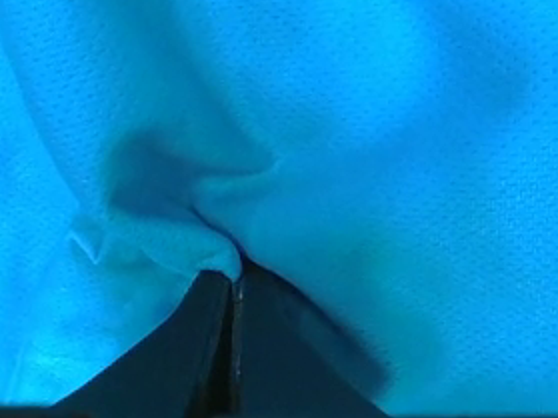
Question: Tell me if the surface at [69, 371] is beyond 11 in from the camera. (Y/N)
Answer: N

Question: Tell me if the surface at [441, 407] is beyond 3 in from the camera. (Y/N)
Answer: Y

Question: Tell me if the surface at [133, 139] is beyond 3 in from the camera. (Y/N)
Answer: Y

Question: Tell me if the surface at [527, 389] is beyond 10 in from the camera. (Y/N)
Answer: N

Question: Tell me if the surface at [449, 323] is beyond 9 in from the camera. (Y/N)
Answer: N

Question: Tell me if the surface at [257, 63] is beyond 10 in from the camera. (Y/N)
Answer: N

